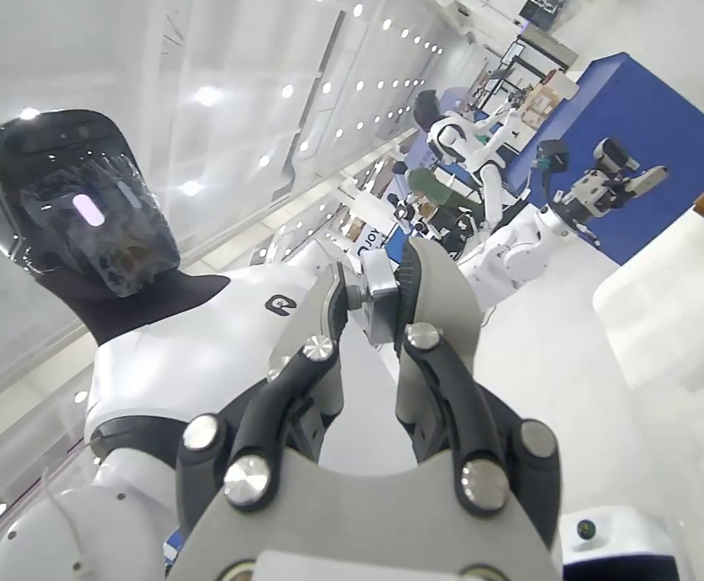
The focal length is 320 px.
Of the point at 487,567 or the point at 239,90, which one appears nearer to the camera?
the point at 487,567

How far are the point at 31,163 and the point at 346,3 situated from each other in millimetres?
6172

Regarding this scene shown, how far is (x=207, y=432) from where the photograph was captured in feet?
0.242

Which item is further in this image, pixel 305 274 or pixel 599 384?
pixel 599 384

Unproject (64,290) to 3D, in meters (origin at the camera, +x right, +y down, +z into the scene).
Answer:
(-0.342, 0.001, 0.379)

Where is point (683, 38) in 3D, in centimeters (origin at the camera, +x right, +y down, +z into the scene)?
(272.2, -204.8, 215.4)

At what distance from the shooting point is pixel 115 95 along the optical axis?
3051 millimetres

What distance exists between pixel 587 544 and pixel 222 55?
5033 mm

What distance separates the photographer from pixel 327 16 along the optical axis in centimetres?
450.4

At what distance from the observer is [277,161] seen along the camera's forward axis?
222.87 inches

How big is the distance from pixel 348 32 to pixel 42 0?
4.378 metres

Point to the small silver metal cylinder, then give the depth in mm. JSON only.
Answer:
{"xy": [383, 301], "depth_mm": 118}

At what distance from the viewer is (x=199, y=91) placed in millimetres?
3746

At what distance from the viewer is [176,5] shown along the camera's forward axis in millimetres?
2938

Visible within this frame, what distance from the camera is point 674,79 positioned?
2013 mm

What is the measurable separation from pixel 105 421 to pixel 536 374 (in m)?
2.094

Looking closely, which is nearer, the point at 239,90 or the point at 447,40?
the point at 239,90

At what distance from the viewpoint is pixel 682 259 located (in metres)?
0.540
